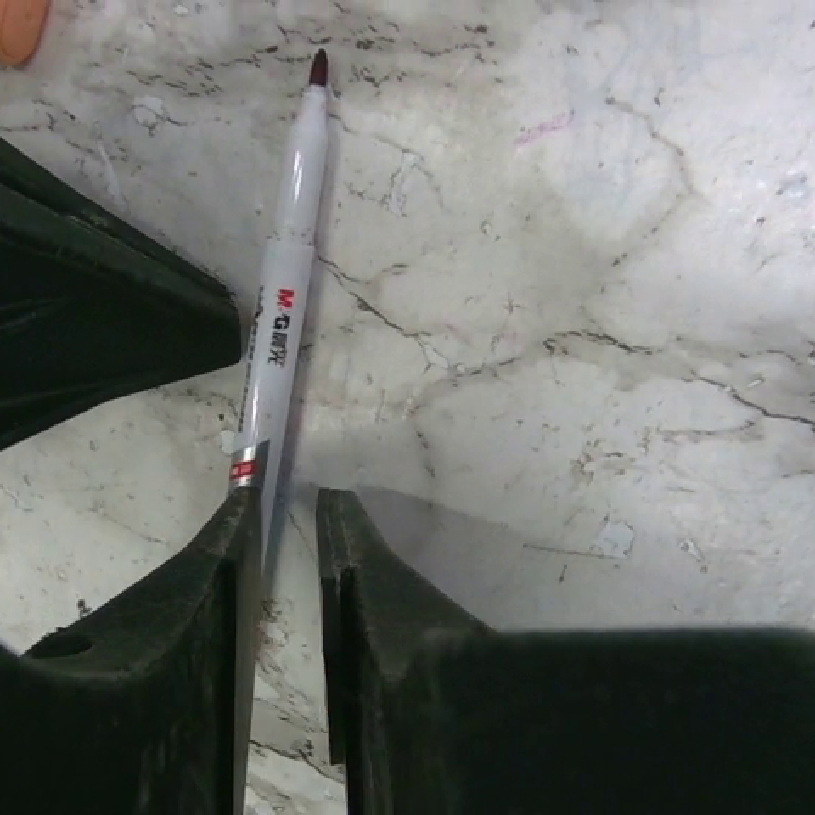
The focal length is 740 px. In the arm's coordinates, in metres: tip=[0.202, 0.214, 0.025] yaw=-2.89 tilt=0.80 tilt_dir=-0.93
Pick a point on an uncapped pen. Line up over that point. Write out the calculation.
Uncapped pen: pixel (277, 323)
Spot straight below the gripper: (315, 488)
Offset right in the image ≈ -0.004 m
Offset up in the image ≈ 0.036 m
Image right, in the arm's axes = (cos(yaw), sin(yaw)) = (cos(-2.89), sin(-2.89)) = (-0.969, -0.249)
Image up, in the arm's axes = (-sin(yaw), cos(yaw)) = (0.249, -0.969)
Move = offset right × image right + offset up × image up = -0.004 × (-0.969, -0.249) + 0.036 × (0.249, -0.969) = (0.013, -0.034) m
Goal = tip + move = (0.202, 0.214) + (0.013, -0.034) = (0.215, 0.180) m
Length of the move = √(0.013² + (-0.034)²) = 0.036 m
Lined up to begin with (within 0.02 m)? 0.036 ≥ 0.02, so no
